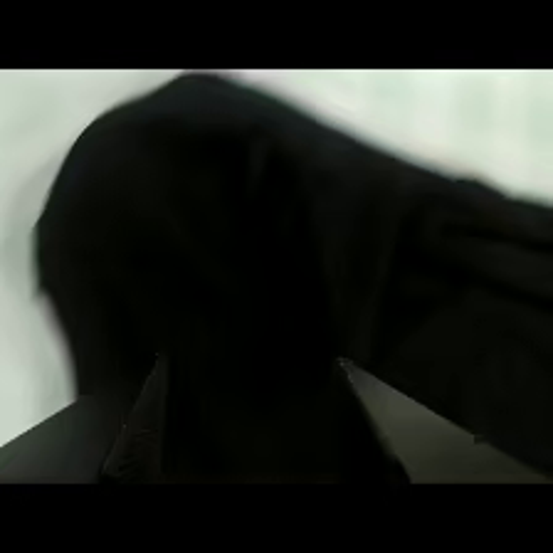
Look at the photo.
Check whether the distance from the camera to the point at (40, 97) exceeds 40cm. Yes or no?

no

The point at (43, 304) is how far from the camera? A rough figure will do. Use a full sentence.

The point at (43, 304) is at a depth of 29cm.

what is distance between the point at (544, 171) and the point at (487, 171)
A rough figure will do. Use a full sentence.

The Euclidean distance from the point at (544, 171) to the point at (487, 171) measures 7cm.

